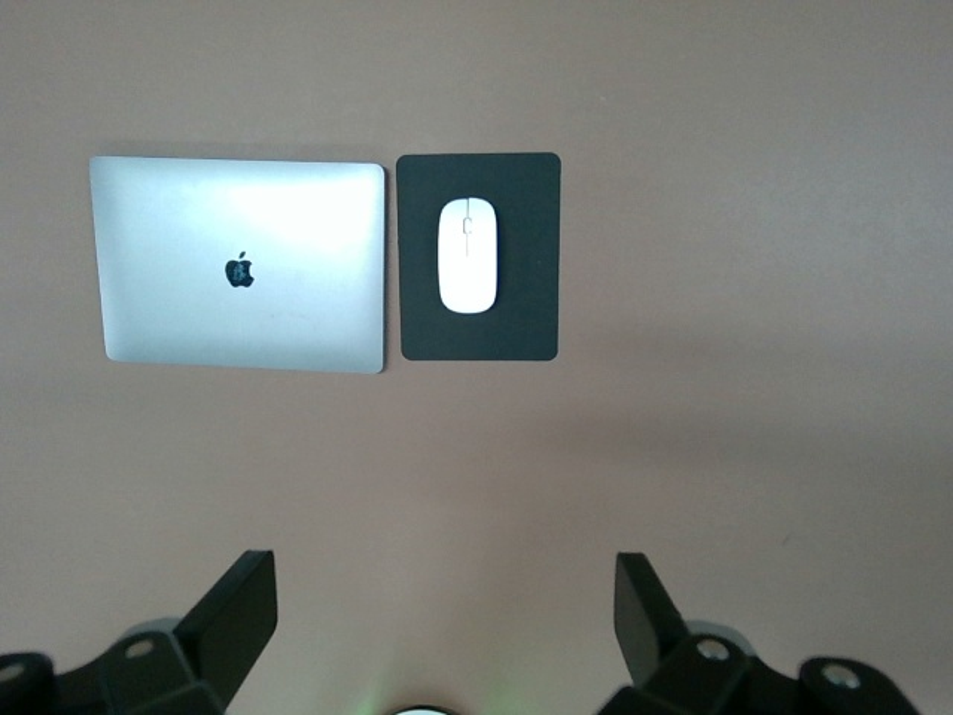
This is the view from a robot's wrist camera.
Q: What would the mouse at (x=468, y=268) measure tip to tip? (Unit: meters)
A: I'd put the mouse at (x=468, y=268) at 0.115m.
Q: The mouse at (x=468, y=268) — how wide is it in reality? (Unit: meters)
A: 0.058m or so.
Q: Give me the width of the silver laptop, please. (Unit: meters)
A: Somewhere near 0.210m.
Q: Check the length of the silver laptop. (Unit: meters)
A: It's 0.305m long.
Q: Where along the depth axis is the mouse at (x=468, y=268), counting from the camera? (Unit: meters)
A: 0.583m.
